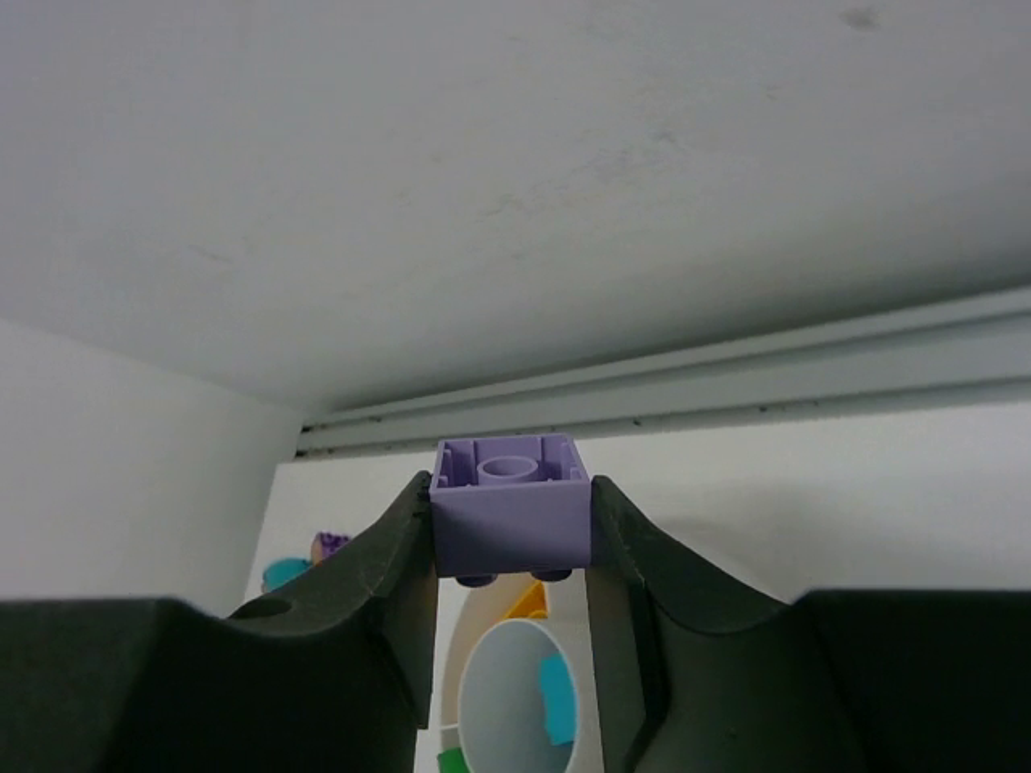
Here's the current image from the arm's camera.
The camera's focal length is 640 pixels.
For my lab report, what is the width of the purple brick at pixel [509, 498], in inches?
1.2 in
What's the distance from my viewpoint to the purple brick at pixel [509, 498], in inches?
4.9 in
